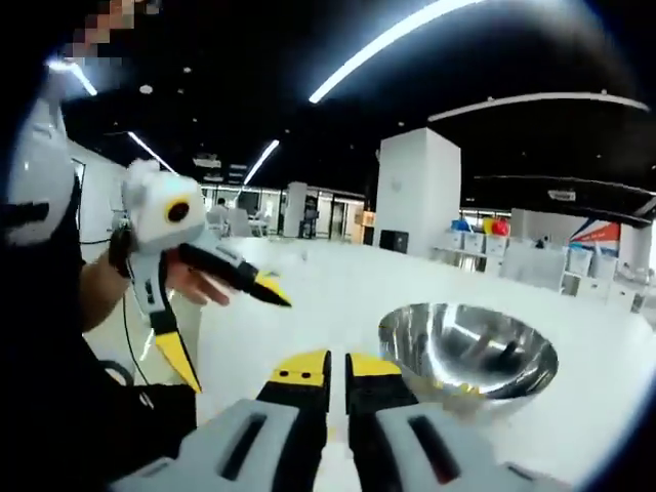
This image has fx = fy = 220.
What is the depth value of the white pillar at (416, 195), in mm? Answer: 2870 millimetres
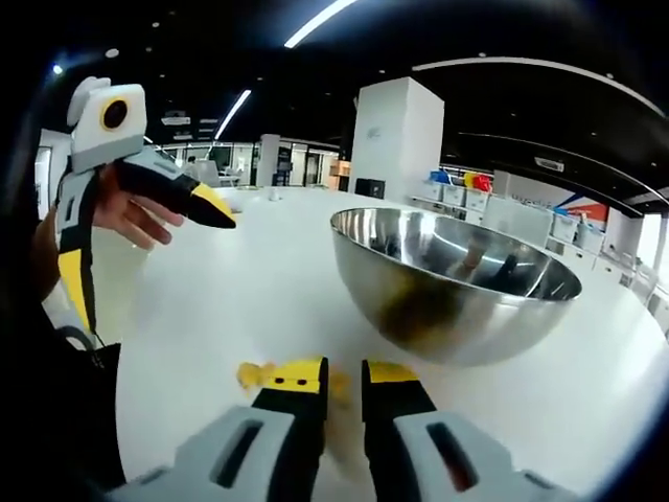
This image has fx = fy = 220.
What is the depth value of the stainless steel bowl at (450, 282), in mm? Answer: 71 millimetres
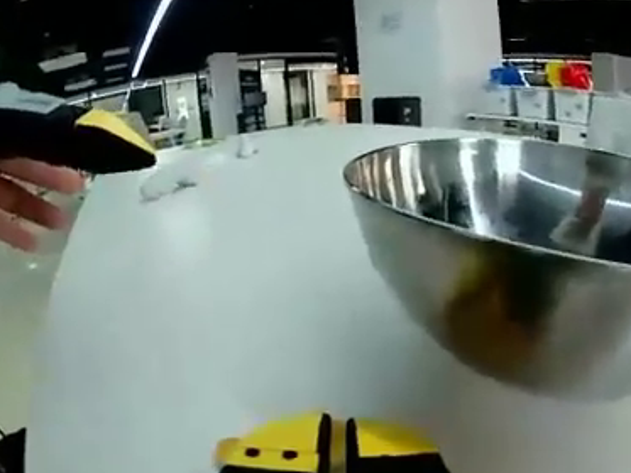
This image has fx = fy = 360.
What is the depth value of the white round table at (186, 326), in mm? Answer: 207 millimetres
